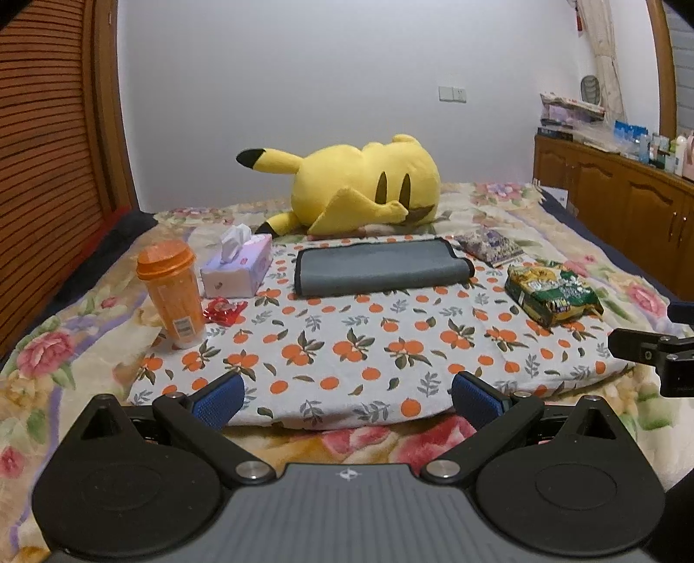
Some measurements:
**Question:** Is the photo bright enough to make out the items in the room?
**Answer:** Yes, the room is evenly lit and the items are easy to see.

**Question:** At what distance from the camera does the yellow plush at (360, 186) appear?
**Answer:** Approximately 0.73 metres.

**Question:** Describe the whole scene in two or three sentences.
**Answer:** A black and grey robot gripper is in front of a bed with a floral cover, where a white cloth printed with oranges is spread out. On the cloth are an orange container, a tissue box, a red wrapper, a grey mat with black edges and a couple of packets, with a large yellow plush toy lying behind them. A plain pale wall is at the back, with wooden shutters on the left and a wooden cabinet holding various items on the right.

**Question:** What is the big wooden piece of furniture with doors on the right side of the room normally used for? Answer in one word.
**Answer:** Storage

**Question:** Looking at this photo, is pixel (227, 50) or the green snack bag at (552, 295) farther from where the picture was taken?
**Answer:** I think pixel (227, 50).

